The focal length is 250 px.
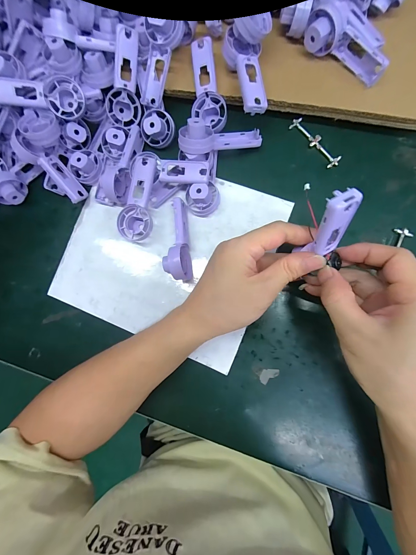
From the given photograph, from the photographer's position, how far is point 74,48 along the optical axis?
0.934 ft

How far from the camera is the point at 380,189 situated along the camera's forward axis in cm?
28.2

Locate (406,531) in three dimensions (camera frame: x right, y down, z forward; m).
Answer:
(0.170, 0.218, 0.214)

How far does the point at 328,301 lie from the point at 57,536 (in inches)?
10.80

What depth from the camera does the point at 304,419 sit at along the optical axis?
0.889 feet

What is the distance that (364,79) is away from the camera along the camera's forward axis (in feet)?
0.87

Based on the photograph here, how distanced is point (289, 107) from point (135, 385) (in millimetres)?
334

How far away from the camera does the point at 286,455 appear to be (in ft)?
0.87

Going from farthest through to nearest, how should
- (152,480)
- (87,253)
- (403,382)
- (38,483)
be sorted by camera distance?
(87,253), (152,480), (38,483), (403,382)

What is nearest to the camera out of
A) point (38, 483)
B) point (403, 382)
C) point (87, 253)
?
point (403, 382)

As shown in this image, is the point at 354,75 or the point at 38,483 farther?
the point at 354,75

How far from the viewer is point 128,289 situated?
11.97 inches

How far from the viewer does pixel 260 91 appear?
260 mm

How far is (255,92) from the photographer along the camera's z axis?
0.848ft

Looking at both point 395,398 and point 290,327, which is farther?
point 290,327

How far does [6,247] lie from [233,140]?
0.33m

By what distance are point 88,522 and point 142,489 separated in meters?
0.06

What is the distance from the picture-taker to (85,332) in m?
0.31

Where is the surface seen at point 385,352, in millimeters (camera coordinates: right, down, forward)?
(122, 52, 173)

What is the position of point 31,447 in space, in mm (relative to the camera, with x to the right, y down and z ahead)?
(-161, 155, 224)

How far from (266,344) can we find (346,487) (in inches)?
6.39

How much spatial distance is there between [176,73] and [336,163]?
0.712 feet

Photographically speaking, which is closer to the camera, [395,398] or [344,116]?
[395,398]
